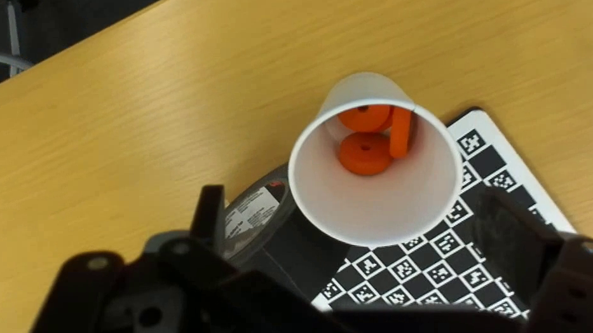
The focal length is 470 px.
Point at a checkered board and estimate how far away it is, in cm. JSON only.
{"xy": [429, 270], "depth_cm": 37.6}
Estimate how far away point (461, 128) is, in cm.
33.2
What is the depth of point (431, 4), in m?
0.308
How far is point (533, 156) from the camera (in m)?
0.339
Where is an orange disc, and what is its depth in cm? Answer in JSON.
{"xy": [364, 157], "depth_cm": 31.8}
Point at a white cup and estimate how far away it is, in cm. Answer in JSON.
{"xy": [378, 210], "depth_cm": 28.7}
